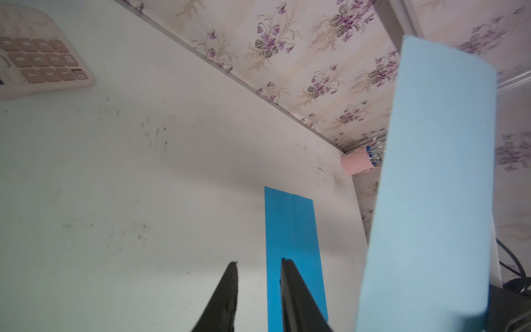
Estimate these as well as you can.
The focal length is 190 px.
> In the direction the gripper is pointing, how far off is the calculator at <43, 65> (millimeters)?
The approach depth from the fingertips to the calculator at <43, 65> is about 226 millimeters.
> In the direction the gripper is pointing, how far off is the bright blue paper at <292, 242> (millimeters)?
The approach depth from the fingertips to the bright blue paper at <292, 242> is about 281 millimeters.
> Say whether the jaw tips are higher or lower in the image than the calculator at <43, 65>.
In the image, the jaw tips appear lower than the calculator at <43, 65>.
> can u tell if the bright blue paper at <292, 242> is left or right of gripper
Relative to the gripper, the bright blue paper at <292, 242> is on the right.
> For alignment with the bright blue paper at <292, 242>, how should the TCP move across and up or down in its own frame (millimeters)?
Aligning the claw with the bright blue paper at <292, 242> in the tool frame takes 77 millimeters right and 301 millimeters down.
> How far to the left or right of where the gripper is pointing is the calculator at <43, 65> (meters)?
For the fingers to line up with the calculator at <43, 65>, the hand should shift 0.304 meters left.
